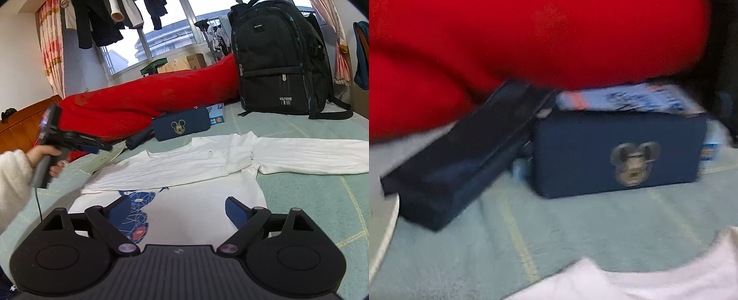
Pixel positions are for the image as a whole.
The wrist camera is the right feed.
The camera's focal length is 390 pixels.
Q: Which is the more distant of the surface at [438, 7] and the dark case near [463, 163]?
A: the surface at [438, 7]
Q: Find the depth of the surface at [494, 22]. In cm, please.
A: 42.3 centimeters
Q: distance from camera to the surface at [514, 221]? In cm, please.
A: 32.5 centimeters
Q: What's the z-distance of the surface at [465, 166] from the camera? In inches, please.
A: 13.2 inches
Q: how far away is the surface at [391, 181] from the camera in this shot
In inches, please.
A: 12.5 inches
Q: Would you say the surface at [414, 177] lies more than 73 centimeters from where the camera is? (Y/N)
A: N
